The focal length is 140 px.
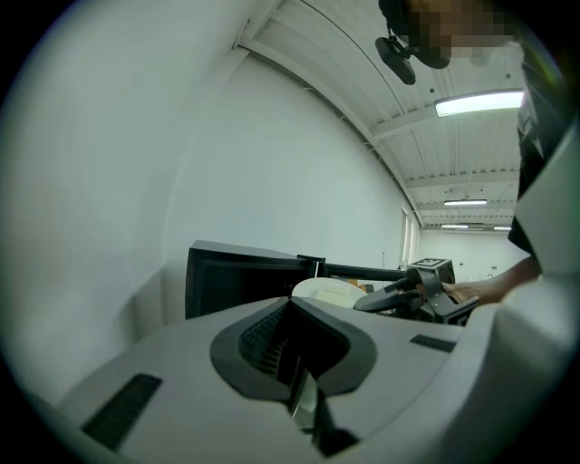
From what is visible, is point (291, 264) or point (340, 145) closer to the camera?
point (291, 264)

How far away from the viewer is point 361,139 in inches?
65.33

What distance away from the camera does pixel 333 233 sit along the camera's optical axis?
128.6 centimetres

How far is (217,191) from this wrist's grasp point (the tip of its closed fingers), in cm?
80.8

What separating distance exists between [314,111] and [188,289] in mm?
1737

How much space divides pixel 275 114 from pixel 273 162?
462mm

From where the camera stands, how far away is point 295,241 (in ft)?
3.41

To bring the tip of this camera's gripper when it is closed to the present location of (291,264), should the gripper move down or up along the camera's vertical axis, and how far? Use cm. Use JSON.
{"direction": "down", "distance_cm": 5.2}

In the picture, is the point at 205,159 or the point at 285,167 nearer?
the point at 205,159

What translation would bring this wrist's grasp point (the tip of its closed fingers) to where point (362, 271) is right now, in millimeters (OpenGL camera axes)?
(235, -81, -311)

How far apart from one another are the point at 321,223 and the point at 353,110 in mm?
1604

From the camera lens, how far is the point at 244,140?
0.80 metres

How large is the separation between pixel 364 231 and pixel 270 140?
58.29 inches

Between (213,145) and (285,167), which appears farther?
(285,167)

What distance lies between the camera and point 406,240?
286.0 cm

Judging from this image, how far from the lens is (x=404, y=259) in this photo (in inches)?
110.36

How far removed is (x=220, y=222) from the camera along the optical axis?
0.74m

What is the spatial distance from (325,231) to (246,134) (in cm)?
100.9

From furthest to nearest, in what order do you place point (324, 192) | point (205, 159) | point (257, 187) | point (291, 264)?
point (324, 192)
point (257, 187)
point (205, 159)
point (291, 264)

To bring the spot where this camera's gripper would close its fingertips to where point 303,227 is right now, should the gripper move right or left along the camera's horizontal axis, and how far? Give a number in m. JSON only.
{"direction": "right", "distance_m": 0.095}

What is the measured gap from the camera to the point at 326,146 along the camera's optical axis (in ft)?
4.05

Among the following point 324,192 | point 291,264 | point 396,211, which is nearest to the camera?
point 291,264

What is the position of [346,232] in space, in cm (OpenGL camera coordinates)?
(60.5, -0.9, -140.1)

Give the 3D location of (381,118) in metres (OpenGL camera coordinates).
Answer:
(1.266, 1.567, -1.348)

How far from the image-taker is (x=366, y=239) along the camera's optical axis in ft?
5.42

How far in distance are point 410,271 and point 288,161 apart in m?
1.04

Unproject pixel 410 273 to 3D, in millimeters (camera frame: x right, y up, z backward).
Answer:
(215, -74, -191)
